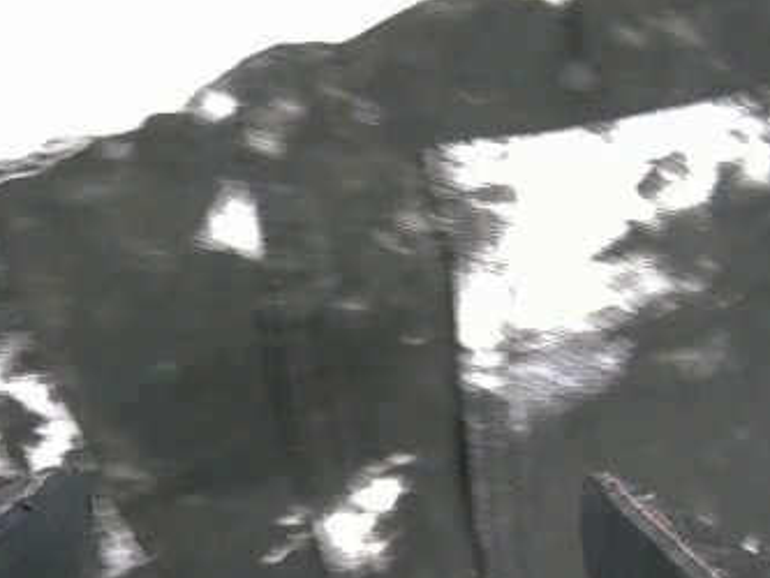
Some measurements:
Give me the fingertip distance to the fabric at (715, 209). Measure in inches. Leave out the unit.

5.5

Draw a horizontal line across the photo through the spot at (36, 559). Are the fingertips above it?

yes

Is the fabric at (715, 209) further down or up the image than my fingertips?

up

